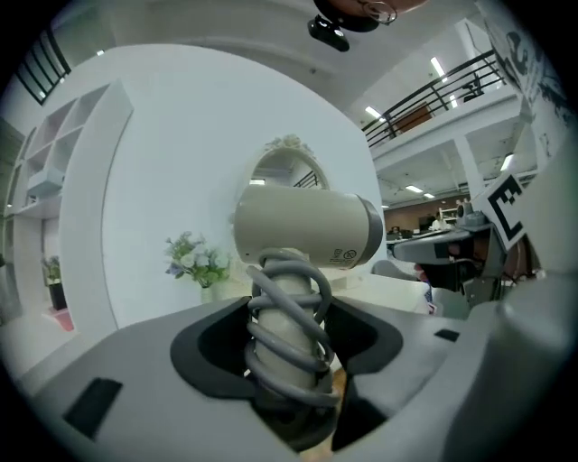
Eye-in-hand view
Input: How far away does the spot at pixel <217, 125> sit from the point where this was shot? Use cm. Spell it out.
Output: fifty-four centimetres
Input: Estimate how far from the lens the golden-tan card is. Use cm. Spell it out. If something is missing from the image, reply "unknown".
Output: unknown
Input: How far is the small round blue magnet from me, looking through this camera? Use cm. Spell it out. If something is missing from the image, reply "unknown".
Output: unknown
